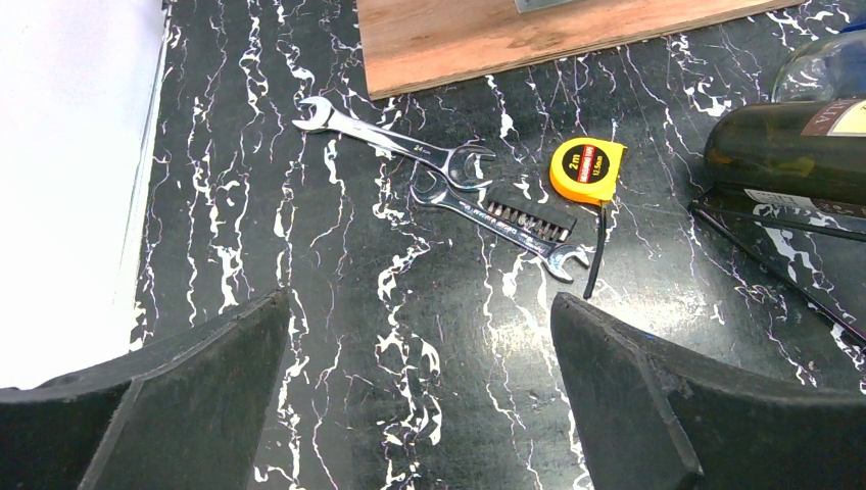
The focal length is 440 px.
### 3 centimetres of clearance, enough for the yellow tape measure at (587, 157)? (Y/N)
N.

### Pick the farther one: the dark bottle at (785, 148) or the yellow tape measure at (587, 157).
The yellow tape measure.

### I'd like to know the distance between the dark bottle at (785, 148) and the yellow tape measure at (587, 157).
Roughly 5.4 inches.

